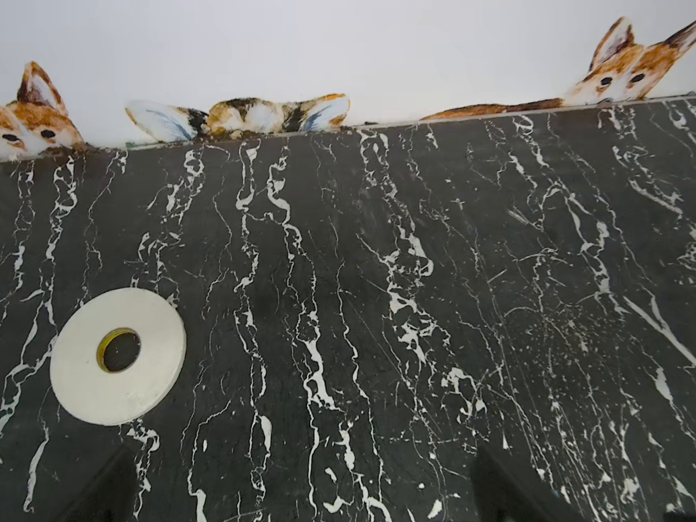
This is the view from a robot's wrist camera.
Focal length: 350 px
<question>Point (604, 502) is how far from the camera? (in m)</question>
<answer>0.307 m.</answer>
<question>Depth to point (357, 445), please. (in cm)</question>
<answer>30.2 cm.</answer>
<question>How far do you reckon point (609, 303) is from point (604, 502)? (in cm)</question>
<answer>17.4 cm.</answer>
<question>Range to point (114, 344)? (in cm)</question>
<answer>31.3 cm.</answer>
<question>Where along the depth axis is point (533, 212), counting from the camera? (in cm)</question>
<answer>43.9 cm.</answer>
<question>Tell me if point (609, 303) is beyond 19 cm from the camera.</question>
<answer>Yes.</answer>
